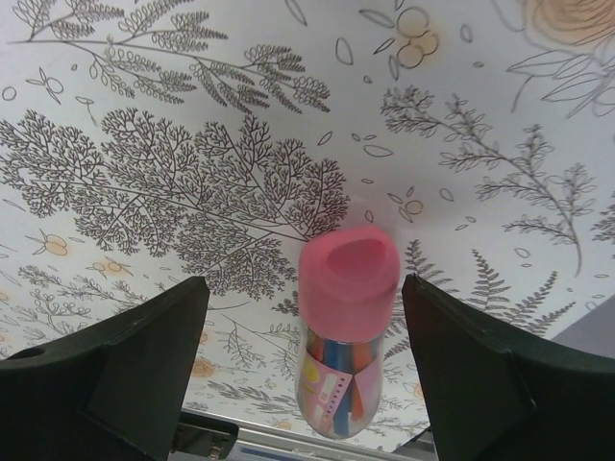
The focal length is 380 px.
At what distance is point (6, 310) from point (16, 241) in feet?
0.241

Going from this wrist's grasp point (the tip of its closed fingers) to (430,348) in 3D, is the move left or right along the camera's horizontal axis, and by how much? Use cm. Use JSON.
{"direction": "right", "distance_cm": 3.9}

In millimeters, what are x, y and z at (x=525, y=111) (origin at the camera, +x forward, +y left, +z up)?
(132, -77, 43)

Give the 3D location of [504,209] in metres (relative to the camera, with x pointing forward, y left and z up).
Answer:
(0.160, -0.083, 0.011)

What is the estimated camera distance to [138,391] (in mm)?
90

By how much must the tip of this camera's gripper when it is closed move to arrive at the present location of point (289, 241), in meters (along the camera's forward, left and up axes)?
(0.032, 0.007, 0.016)

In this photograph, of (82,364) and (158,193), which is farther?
(158,193)

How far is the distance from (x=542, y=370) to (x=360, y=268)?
0.297 ft

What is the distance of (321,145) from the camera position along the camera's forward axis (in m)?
0.146

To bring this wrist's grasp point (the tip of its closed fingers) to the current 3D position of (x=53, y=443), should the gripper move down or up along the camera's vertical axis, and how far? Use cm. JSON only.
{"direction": "down", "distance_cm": 1.7}

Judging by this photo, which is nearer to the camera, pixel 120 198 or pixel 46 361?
pixel 46 361

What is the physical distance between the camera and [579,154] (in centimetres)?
14.1

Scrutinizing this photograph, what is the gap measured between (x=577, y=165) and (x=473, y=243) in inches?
1.99

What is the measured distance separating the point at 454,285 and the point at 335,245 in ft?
0.260

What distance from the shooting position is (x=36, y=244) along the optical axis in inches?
7.67

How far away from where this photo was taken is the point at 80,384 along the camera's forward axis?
6.7 centimetres

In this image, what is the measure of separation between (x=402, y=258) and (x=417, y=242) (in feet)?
0.040

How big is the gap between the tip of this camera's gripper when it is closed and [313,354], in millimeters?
46

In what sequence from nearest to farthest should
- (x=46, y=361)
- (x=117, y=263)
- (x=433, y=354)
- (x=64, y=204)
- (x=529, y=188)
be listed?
1. (x=46, y=361)
2. (x=433, y=354)
3. (x=529, y=188)
4. (x=64, y=204)
5. (x=117, y=263)

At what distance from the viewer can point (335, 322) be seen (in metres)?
0.152

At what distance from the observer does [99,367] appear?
0.073 m

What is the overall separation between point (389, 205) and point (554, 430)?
4.40 inches

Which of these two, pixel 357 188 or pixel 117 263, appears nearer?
pixel 357 188

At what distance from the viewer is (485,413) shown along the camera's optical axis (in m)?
0.080

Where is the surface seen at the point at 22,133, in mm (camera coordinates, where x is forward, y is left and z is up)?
(152, 117, 42)

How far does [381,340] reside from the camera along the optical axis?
0.173 meters

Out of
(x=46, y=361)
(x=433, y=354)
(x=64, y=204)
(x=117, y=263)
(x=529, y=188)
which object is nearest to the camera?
(x=46, y=361)
